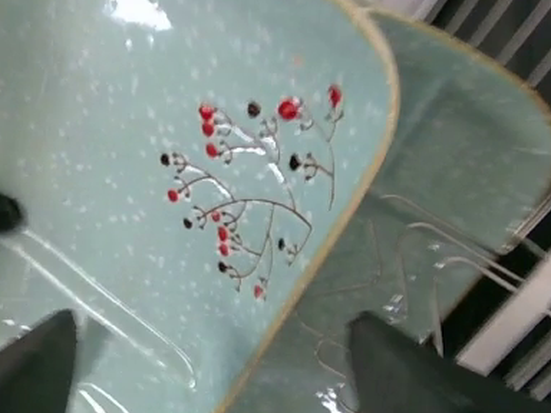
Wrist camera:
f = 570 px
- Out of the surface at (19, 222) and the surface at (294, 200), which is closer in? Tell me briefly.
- The nearer one is the surface at (294, 200).
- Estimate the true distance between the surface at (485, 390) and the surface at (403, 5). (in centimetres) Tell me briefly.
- Roughly 39.1cm in a straight line.
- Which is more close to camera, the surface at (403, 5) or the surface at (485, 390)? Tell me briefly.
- The surface at (485, 390) is closer.
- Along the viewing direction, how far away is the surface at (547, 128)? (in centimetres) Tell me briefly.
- The camera is 24.8cm from the surface at (547, 128).
